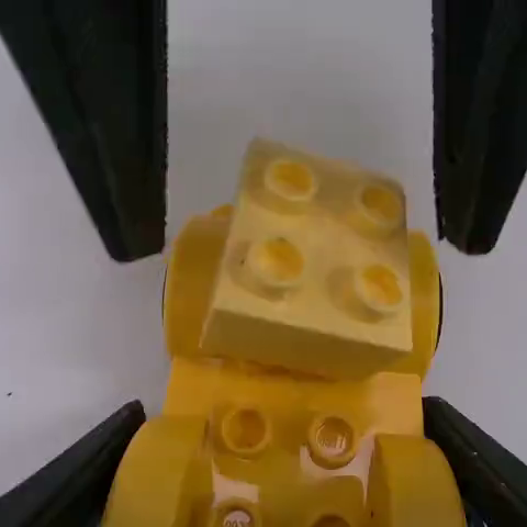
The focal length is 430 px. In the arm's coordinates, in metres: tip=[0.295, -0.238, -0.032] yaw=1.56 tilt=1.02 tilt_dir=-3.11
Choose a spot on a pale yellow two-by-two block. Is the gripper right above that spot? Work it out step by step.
Pale yellow two-by-two block: at (306, 265)
Where the gripper would land: (283, 423)
Error right in the image ≈ 0.007 m
Error up in the image ≈ 0.015 m
Image right, in the arm's axes = (cos(yaw), sin(yaw)) = (cos(1.56), sin(1.56)) = (0.011, 1.000)
Image up, in the arm's axes = (-sin(yaw), cos(yaw)) = (-1.000, 0.011)
Move = error right · image right + error up · image up = 0.007 · (0.011, 1.000) + 0.015 · (-1.000, 0.011) = (-0.015, 0.007) m
New position = tip + move = (0.295, -0.238) + (-0.015, 0.007) = (0.280, -0.231) m
Length of the move = √((-0.015)² + 0.007²) = 0.017 m
Lined up (within 0.02 m)? 0.017 < 0.02, so yes
